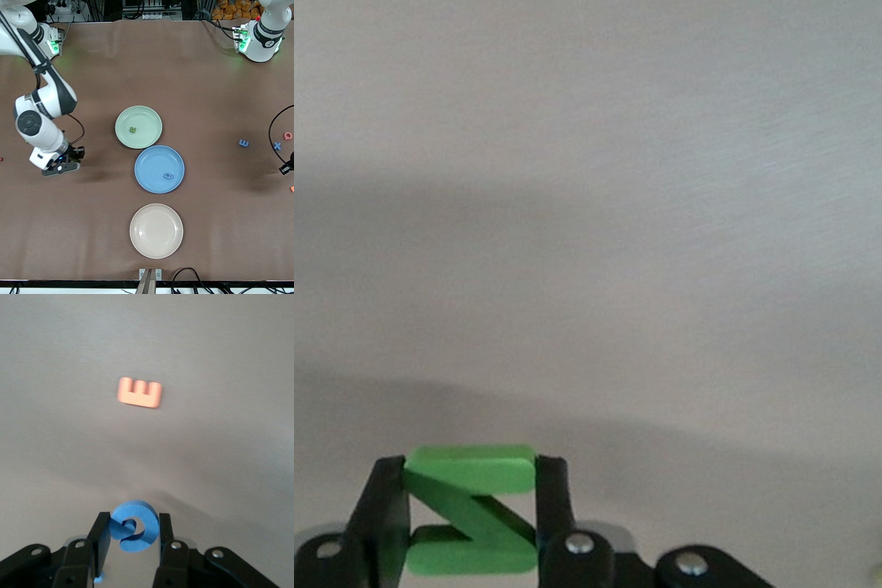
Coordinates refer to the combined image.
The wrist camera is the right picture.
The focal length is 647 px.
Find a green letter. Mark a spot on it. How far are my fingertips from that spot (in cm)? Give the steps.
Where the fingertips would meet: at (470, 490), depth ≈ 16.4 cm
Green letter: at (471, 511), depth ≈ 15.7 cm
Ahead = object depth - fingertip depth = 15.7 - 16.4 = -0.7 cm
Right of the fingertips ≈ 0.1 cm
Down from the fingertips ≈ 0.3 cm
Straight-line distance = √(ahead² + right² + down²) = √((-0.7)² + 0.1² + 0.3²) = 0.8 cm
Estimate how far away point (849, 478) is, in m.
0.208
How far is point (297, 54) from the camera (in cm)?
20.3
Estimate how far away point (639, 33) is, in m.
0.197
